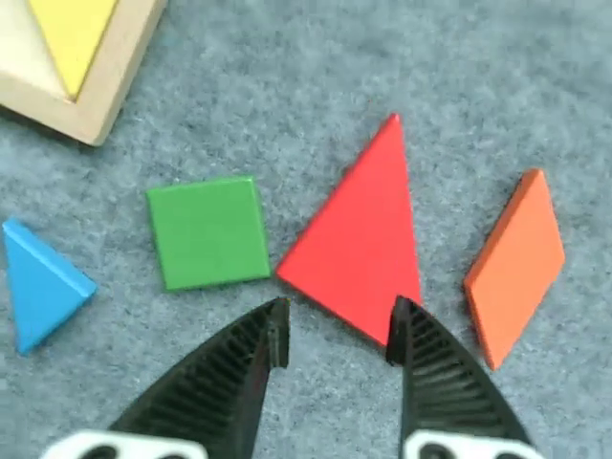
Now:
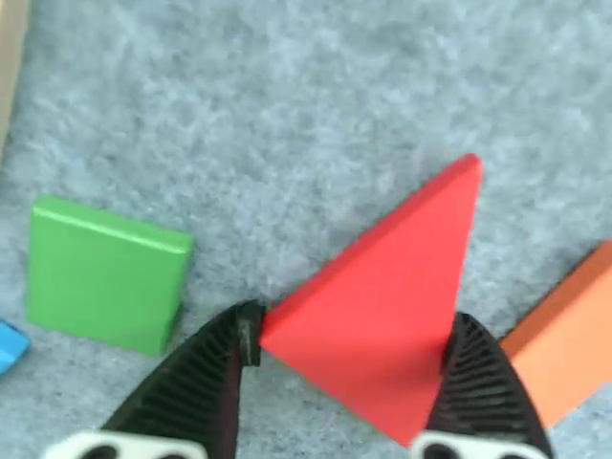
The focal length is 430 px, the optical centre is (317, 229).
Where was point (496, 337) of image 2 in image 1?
[468, 260]
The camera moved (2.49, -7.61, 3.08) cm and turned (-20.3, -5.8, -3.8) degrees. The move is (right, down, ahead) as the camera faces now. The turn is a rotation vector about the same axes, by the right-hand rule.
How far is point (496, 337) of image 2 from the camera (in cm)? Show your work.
Match in image 1: (468, 260)
Lens distortion: small
Without the rotation = (468, 260) rotated by (20.3, 5.8, 3.8) degrees = (528, 115)
Parallax in y = 115 - 337 = -222 px
Pixels from centre = 115 - 229 = -114 px
Depth = (focal length · move down - pixels from centre · move ahead) / parallax = (430 · (-7.61) - (-114) · 3.08) / (-222) = (-3272.3 - (-351.12)) / (-222) = -2921.18 / (-222) = 13.2 cm
